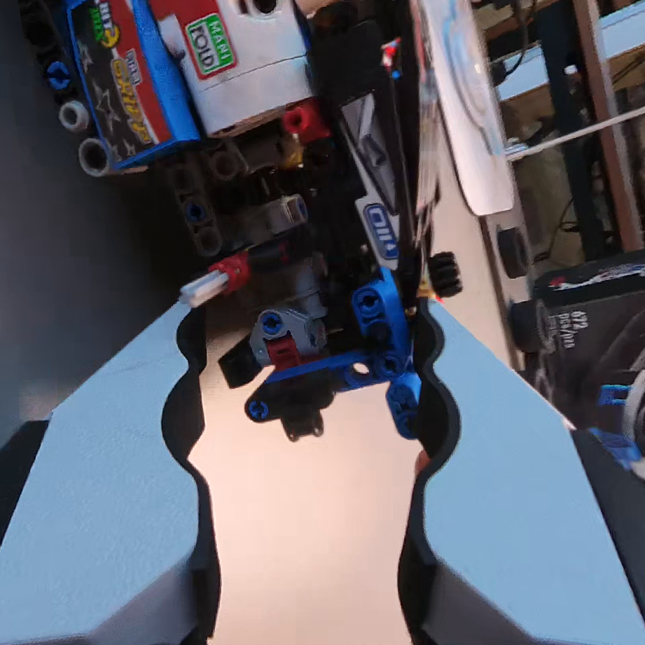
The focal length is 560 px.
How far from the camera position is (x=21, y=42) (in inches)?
5.46

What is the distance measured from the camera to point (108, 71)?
0.369ft

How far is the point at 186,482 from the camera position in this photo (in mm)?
79

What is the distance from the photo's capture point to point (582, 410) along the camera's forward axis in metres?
0.51

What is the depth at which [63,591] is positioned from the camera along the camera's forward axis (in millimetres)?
64

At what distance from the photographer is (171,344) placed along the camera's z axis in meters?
0.11

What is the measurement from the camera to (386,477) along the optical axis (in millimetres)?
245

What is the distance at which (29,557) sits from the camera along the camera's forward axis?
0.07 m

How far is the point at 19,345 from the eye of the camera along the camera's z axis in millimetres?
122
